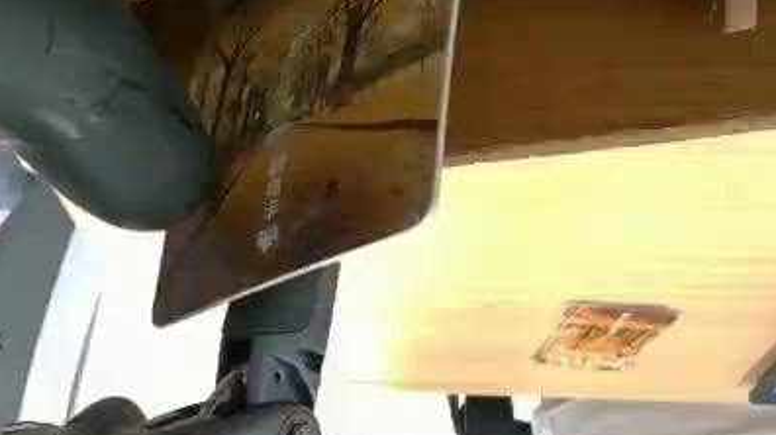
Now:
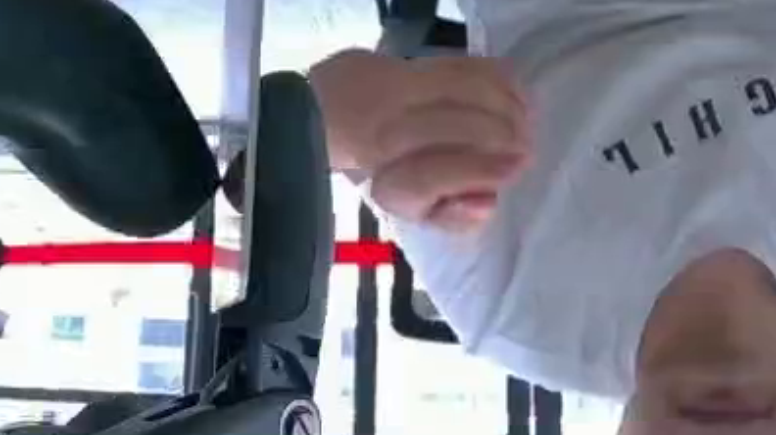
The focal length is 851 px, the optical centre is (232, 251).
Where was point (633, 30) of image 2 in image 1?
out of view
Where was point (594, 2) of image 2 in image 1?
out of view
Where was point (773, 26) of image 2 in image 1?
out of view
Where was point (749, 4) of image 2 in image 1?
out of view
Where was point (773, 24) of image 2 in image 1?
out of view
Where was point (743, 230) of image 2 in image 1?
out of view
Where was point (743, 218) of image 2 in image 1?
out of view
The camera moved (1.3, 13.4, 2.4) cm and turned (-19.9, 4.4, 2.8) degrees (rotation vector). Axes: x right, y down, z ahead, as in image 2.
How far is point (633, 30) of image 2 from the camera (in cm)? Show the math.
In image 1: out of view, so can't triangulate
Depth: about 76.3 cm
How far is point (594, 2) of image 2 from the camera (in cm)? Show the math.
In image 1: out of view, so can't triangulate
Depth: about 78.0 cm
